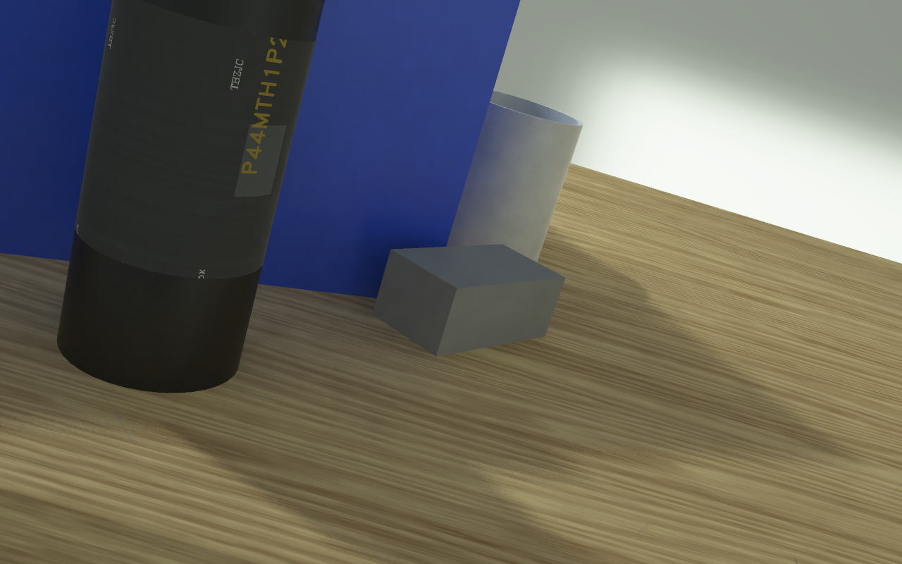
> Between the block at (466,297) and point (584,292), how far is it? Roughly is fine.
Around 16 centimetres
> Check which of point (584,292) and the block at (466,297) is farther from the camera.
Point (584,292)
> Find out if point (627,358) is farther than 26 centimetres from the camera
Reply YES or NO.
YES
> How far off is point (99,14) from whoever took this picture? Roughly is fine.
Around 33 centimetres
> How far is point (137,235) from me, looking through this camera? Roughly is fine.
Around 27 centimetres
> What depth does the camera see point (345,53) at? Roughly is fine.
Around 37 centimetres
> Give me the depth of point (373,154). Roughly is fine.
Around 39 centimetres
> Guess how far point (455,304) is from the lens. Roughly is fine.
Around 37 centimetres
